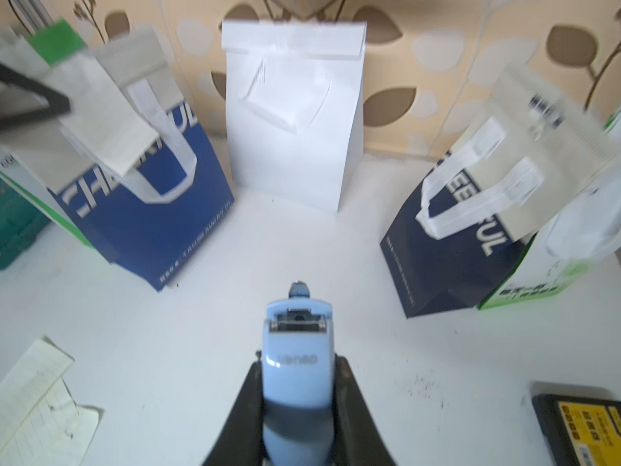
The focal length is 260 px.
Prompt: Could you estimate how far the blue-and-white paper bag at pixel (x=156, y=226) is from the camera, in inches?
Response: About 14.0in

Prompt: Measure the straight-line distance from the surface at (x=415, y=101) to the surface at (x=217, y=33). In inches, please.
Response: About 15.8in

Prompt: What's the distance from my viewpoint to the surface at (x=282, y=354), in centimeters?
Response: About 8.4cm

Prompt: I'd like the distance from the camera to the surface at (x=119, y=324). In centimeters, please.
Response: About 38.2cm

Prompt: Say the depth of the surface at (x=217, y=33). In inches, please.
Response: About 18.8in

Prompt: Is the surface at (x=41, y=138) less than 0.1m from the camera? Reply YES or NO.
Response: NO

